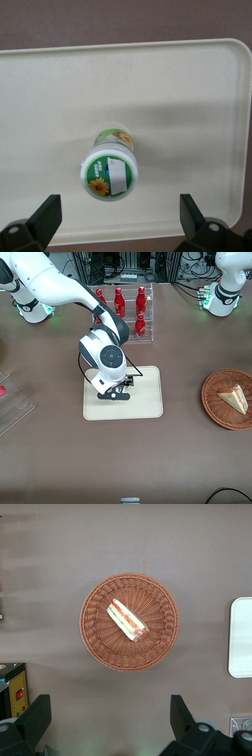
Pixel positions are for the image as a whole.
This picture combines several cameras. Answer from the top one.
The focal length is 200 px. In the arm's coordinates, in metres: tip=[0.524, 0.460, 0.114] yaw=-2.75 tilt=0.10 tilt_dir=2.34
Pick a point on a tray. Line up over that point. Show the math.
Tray: pixel (27, 94)
Spot straight below the gripper: (122, 174)
Offset right in the picture ≈ -0.118 m
Offset up in the picture ≈ 0.073 m
Picture right, in the arm's axes = (cos(yaw), sin(yaw)) = (cos(-2.75), sin(-2.75)) = (-0.924, -0.382)
Picture up, in the arm's axes = (-sin(yaw), cos(yaw)) = (0.382, -0.924)
Move = offset right × picture right + offset up × picture up = -0.118 × (-0.924, -0.382) + 0.073 × (0.382, -0.924) = (0.137, -0.022) m
Goal = tip + move = (0.524, 0.460) + (0.137, -0.022) = (0.661, 0.438) m
Length of the move = √(0.137² + (-0.022)²) = 0.139 m
Lined up before moving (within 0.02 m)? 0.139 ≥ 0.02, so no
